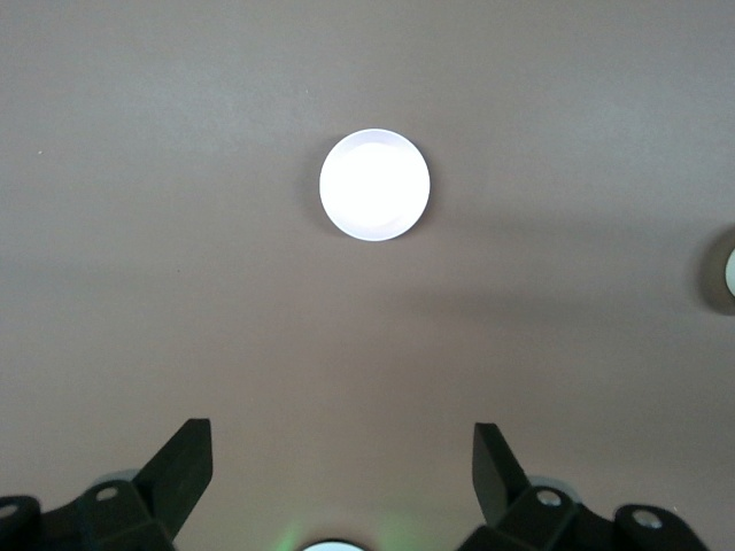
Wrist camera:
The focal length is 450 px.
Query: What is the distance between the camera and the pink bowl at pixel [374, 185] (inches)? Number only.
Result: 20.4
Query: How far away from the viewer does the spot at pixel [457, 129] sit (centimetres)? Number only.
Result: 50.8
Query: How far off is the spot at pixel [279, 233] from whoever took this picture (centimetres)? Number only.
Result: 54.4
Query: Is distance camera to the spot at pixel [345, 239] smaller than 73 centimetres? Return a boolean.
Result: true
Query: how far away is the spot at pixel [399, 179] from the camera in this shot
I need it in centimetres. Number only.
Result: 51.5
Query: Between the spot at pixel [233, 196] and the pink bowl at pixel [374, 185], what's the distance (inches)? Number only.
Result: 6.7
